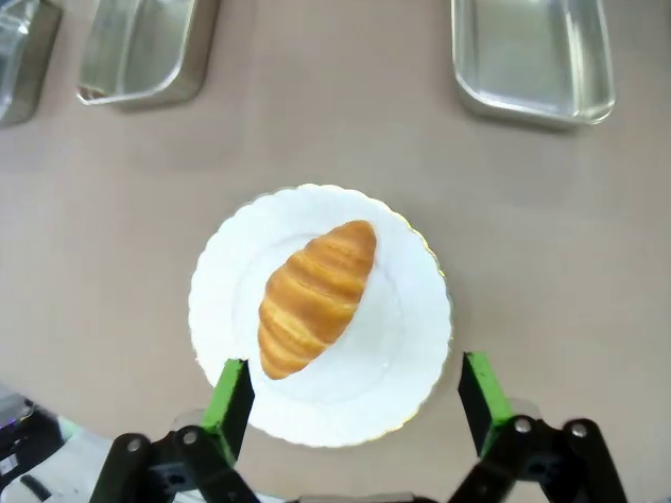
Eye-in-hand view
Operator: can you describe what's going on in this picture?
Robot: a croissant sits on a white plate in the middle of a plain surface, seen from above. there are shiny metal trays along the top edge, and two black gripper fingers with green on them reach in from the bottom.
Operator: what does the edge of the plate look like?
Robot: it's scalloped, with a bit of gold trim showing along the rim.
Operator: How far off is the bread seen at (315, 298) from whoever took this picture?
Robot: 26 cm
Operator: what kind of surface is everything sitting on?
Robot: it's a plain, flat surface in a greyish beige colour.
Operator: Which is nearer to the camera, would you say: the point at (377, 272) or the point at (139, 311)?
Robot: The point at (377, 272)
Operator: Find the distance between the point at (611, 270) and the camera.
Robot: 27 cm
